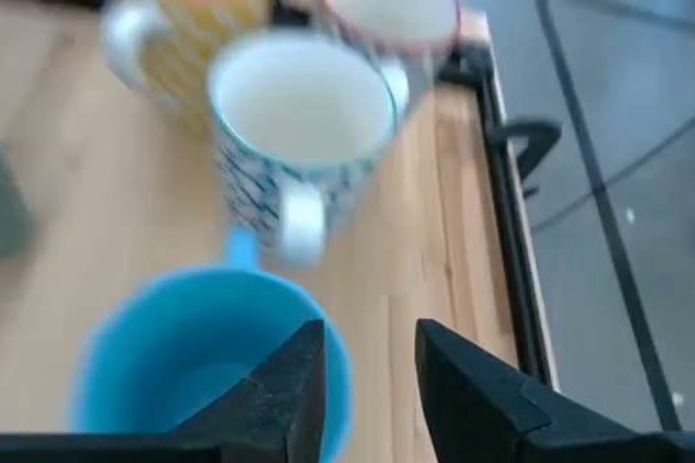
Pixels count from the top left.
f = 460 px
### Suppose the yellow patterned mug located at (163,34) stays put and the white patterned mug located at (309,105) gets nudged toward it. Seen from the camera, does the white patterned mug located at (309,105) slide left or right? Return JSON.
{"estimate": "left"}

### Suppose someone at the camera is told the white patterned mug located at (309,105) is leftward of the yellow patterned mug located at (163,34). Were they told the truth? Return JSON.
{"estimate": "no"}

